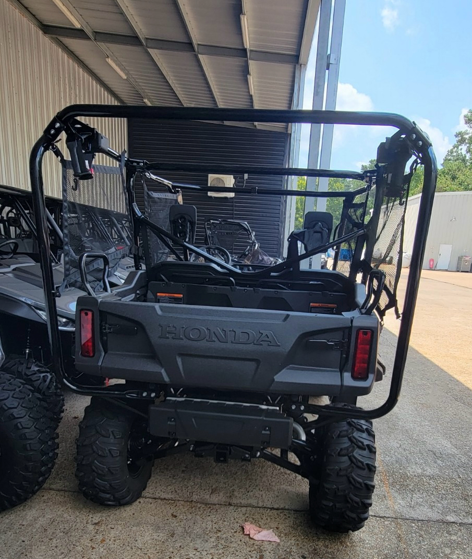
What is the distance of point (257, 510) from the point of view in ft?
7.07

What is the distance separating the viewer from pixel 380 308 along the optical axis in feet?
7.28

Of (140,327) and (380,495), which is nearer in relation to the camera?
(140,327)

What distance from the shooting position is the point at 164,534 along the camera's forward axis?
1.96 meters

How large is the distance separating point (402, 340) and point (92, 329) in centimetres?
139

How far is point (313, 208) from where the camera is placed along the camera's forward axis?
4.98 metres

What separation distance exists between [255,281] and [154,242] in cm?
130

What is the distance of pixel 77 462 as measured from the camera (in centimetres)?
204

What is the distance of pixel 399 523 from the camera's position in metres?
2.11

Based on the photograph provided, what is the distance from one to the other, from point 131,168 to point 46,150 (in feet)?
3.72

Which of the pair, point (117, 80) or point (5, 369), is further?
point (117, 80)

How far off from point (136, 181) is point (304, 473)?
270 centimetres

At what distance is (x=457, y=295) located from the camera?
39.2ft

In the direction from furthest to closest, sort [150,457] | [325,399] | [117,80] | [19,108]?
[117,80] > [19,108] > [325,399] > [150,457]

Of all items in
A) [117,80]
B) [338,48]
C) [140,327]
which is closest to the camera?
[140,327]

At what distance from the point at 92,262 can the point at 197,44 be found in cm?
604

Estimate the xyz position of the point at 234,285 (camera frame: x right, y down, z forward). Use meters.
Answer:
(-0.01, 0.04, 2.42)

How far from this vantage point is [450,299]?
1108cm

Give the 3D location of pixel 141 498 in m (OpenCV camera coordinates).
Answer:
(-0.54, 1.25, 2.22)

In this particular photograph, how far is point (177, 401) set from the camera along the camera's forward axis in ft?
5.89

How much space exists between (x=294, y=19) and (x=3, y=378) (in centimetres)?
616

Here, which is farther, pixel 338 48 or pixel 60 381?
pixel 338 48

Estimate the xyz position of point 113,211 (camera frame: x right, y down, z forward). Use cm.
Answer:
(-91, -51, 293)
